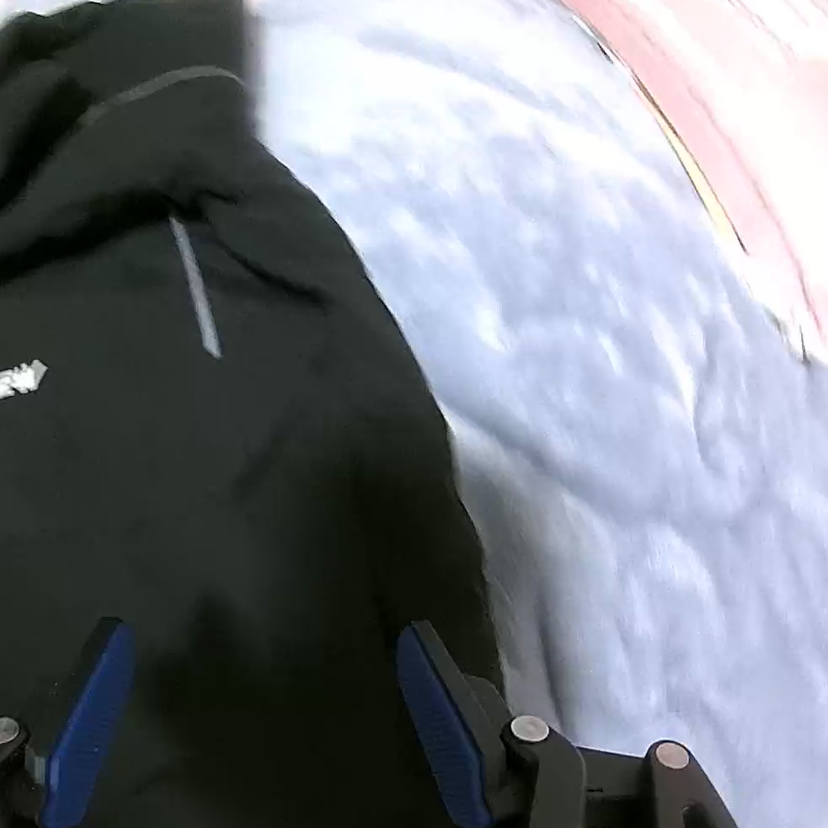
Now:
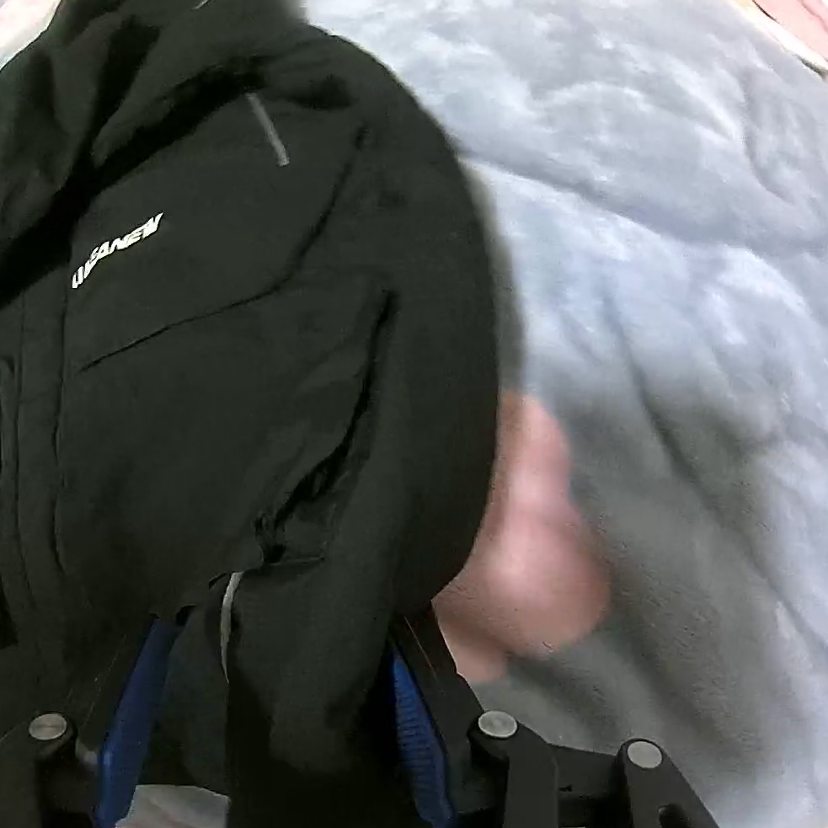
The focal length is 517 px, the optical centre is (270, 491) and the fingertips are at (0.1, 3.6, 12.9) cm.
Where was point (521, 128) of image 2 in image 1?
[489, 368]
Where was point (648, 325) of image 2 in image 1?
[571, 627]
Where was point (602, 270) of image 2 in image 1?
[540, 566]
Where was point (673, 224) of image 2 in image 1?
[612, 505]
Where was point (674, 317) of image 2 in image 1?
[596, 617]
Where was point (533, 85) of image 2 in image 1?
[508, 311]
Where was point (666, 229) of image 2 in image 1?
[606, 511]
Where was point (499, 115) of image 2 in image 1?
[467, 345]
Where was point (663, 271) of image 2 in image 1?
[595, 562]
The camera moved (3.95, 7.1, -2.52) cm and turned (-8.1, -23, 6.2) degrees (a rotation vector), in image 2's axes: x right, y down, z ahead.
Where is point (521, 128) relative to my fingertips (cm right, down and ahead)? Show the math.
Match in image 1: (489, 368)
Lens distortion: too large to triangulate
Depth by eye ≈ 14.5 cm
Right of the camera ≈ 9.7 cm
Down from the camera ≈ -14.0 cm
Offset = (right, down, depth) − fingertips = (9.7, -14.0, 14.5) − (0.1, 3.6, 12.9) = (9.6, -17.6, 1.6) cm
Is that point where the fingertips would close? no
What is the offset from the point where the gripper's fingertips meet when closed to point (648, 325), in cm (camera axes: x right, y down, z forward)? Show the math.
Match in image 1: (571, 627)
Lens distortion: too large to triangulate
Depth by eye ≈ 13.1 cm
Right of the camera ≈ 12.6 cm
Down from the camera ≈ -5.5 cm
Offset = (right, down, depth) − fingertips = (12.6, -5.5, 13.1) − (0.1, 3.6, 12.9) = (12.5, -9.1, 0.2) cm
Is that point where the fingertips would close? no
